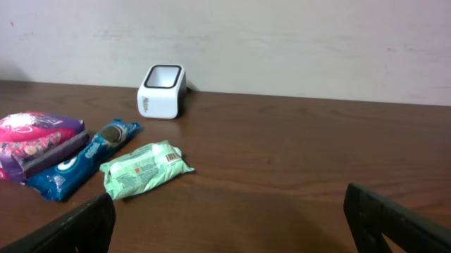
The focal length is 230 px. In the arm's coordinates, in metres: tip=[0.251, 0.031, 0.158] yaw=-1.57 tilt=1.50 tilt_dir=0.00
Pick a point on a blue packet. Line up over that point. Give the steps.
Blue packet: at (58, 181)
Spot straight below the gripper: below the picture
Offset right in the picture ≈ -0.222 m
Offset up in the picture ≈ 0.161 m
Picture right, in the arm's axes = (cos(yaw), sin(yaw)) = (cos(-1.57), sin(-1.57)) = (0.001, -1.000)
Picture up, in the arm's axes = (-sin(yaw), cos(yaw)) = (1.000, 0.001)
Move = offset right × picture right + offset up × picture up = -0.222 × (0.001, -1.000) + 0.161 × (1.000, 0.001) = (0.161, 0.222) m
Target = tip + move = (0.251, 0.031) + (0.161, 0.222) = (0.412, 0.253) m
Length of the move = √(0.161² + 0.222²) = 0.274 m
Lined up to begin with (within 0.02 m)? 0.274 ≥ 0.02, so no
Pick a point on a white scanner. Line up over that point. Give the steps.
White scanner: at (162, 91)
Spot straight below the gripper: below the picture
Offset right in the picture ≈ -0.130 m
Offset up in the picture ≈ 0.380 m
Picture right, in the arm's axes = (cos(yaw), sin(yaw)) = (cos(-1.57), sin(-1.57)) = (0.001, -1.000)
Picture up, in the arm's axes = (-sin(yaw), cos(yaw)) = (1.000, 0.001)
Move = offset right × picture right + offset up × picture up = -0.130 × (0.001, -1.000) + 0.380 × (1.000, 0.001) = (0.380, 0.130) m
Target = tip + move = (0.251, 0.031) + (0.380, 0.130) = (0.631, 0.161) m
Length of the move = √(0.380² + 0.130²) = 0.402 m
Lined up to begin with (within 0.02 m)? 0.402 ≥ 0.02, so no
